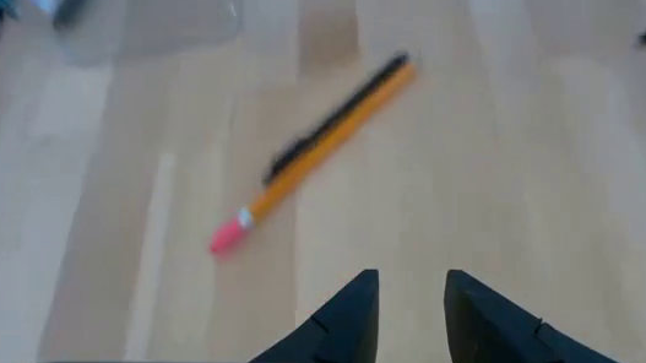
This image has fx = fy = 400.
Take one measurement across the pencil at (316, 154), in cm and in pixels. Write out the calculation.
Physical span: about 19.0 cm
Opposite edges: (211, 251), (414, 66)
Apparent span = sqrt((414 - 211)^2 + (251 - 66)^2) = 275 px
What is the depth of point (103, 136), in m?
0.27
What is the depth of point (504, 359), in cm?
6.6
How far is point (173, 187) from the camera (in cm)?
25.5
